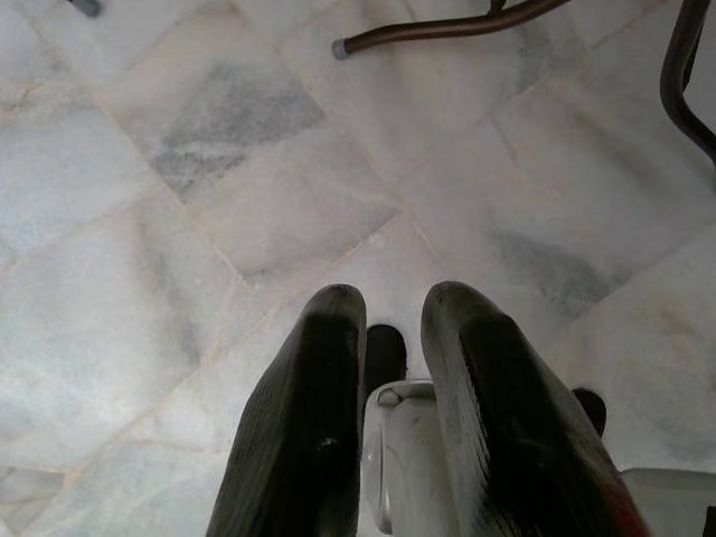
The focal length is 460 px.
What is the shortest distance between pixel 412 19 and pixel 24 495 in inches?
34.77

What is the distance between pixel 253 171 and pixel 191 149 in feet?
0.317

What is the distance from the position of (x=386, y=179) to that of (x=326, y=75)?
0.601 feet

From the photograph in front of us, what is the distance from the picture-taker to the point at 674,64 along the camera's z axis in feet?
1.832

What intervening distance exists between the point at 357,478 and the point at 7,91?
0.849 meters

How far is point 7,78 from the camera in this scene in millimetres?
668

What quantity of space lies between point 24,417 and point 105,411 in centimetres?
11.1

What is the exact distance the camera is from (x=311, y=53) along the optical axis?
683 mm

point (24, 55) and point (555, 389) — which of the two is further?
point (24, 55)

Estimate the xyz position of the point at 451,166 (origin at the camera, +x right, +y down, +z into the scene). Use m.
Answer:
(0.133, -0.152, 0.674)

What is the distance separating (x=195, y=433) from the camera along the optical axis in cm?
63.1

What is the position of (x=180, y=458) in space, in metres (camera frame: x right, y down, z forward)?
(-0.252, 0.264, 0.629)

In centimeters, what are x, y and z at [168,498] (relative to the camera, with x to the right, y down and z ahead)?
(-26.7, 31.9, 62.5)

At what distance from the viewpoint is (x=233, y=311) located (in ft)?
2.124

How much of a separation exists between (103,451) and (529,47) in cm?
86.6

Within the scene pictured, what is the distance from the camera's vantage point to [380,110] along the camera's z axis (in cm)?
67.8

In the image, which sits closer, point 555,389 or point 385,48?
point 555,389

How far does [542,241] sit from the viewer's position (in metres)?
0.670

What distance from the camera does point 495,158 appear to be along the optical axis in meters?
0.679

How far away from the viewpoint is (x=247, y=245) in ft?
2.148
